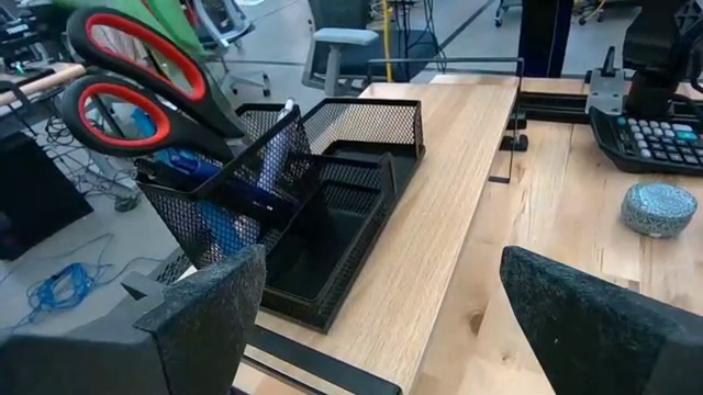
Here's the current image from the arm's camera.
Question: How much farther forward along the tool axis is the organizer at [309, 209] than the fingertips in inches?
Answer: 6.3 inches

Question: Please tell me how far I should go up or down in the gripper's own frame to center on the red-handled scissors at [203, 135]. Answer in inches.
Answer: up: 0.8 inches

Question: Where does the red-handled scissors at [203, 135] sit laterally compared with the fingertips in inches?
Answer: left: 3.9 inches

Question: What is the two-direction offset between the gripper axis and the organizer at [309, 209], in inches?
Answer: left: 1.8 inches, down: 1.8 inches

